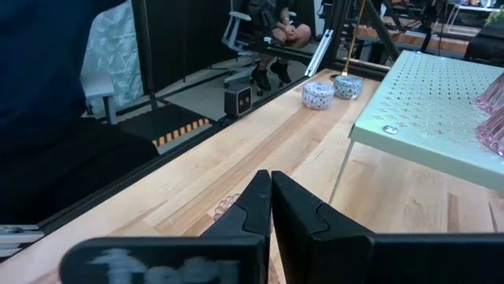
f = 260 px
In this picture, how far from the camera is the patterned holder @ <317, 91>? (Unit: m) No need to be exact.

0.49 m.

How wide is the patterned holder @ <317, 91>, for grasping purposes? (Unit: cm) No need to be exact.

6 cm.

